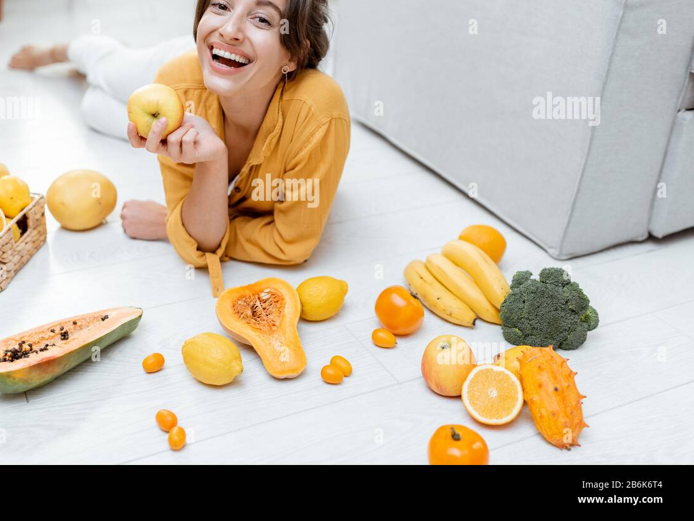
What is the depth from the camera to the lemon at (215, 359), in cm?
121.1
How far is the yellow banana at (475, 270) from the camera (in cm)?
147.9
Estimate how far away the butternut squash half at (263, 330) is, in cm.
132.5
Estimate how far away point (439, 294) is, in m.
1.439
